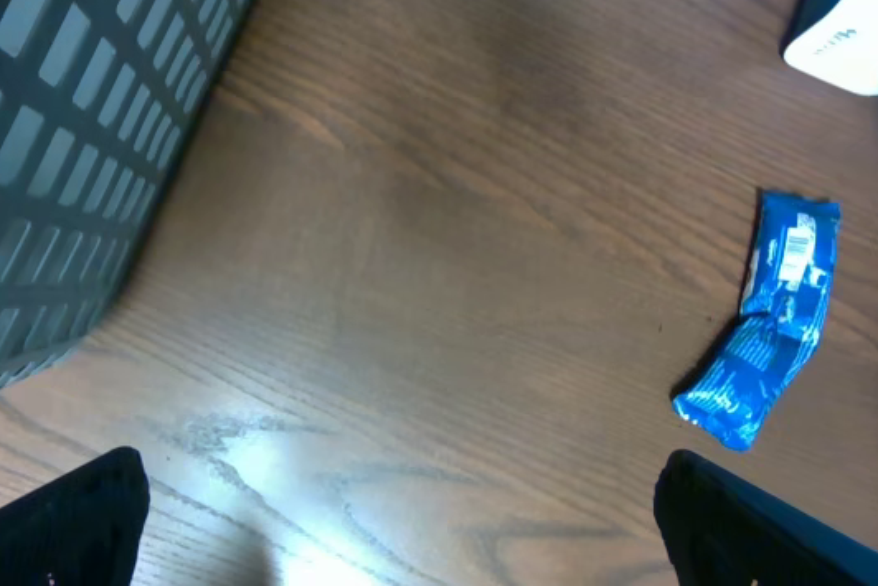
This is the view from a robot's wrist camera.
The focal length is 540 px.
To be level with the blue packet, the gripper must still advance 240 mm.
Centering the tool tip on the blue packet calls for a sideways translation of 255 mm right.
